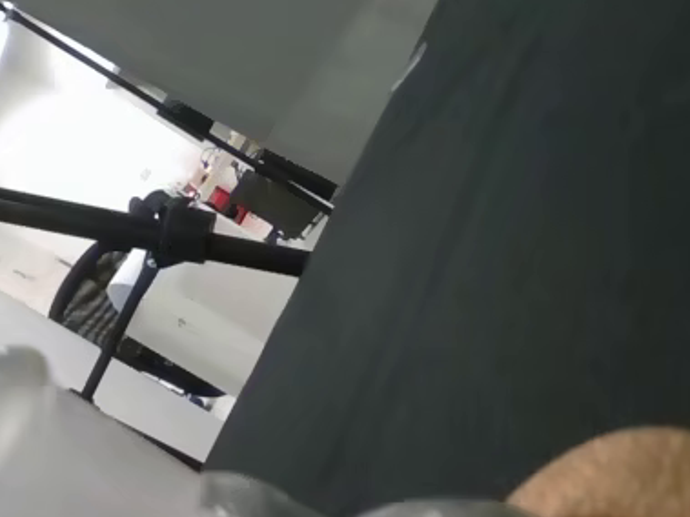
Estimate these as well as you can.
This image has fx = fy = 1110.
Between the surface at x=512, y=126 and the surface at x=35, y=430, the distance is twelve inches.
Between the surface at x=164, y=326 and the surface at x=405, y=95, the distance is sixty-seven inches.
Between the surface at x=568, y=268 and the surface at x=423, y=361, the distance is three inches.
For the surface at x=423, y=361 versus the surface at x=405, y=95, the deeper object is the surface at x=405, y=95.
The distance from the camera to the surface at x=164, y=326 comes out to ninety-one inches.
